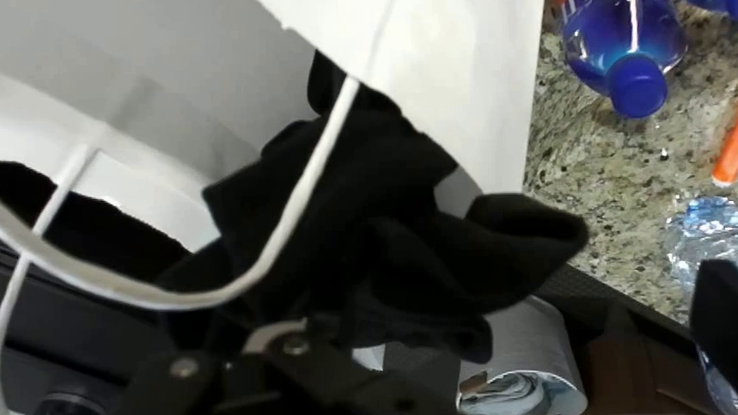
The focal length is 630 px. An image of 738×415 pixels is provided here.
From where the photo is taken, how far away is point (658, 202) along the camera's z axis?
0.48 m

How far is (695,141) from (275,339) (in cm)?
41.2

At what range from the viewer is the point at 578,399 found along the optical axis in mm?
1948

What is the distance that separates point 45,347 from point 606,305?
165.6cm

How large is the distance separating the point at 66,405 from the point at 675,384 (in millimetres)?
1720

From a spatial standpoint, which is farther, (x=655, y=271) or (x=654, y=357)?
(x=654, y=357)

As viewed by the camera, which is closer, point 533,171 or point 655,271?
point 533,171

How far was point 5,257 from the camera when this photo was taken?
3.418 ft

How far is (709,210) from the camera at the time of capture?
0.47 m

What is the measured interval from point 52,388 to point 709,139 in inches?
49.42

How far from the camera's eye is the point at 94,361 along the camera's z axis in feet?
3.96

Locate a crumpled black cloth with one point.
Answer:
[407,231]

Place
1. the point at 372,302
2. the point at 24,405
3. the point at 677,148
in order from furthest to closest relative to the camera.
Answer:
the point at 24,405 → the point at 677,148 → the point at 372,302

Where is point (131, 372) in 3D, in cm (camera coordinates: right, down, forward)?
(-44.9, 31.4, 122.1)

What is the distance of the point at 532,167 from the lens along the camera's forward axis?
0.49 m

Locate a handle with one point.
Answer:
(139, 289)

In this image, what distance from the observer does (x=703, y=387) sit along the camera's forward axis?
6.580ft

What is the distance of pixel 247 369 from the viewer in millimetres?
116

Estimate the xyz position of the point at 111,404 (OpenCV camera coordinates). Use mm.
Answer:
(-505, 388, 1265)
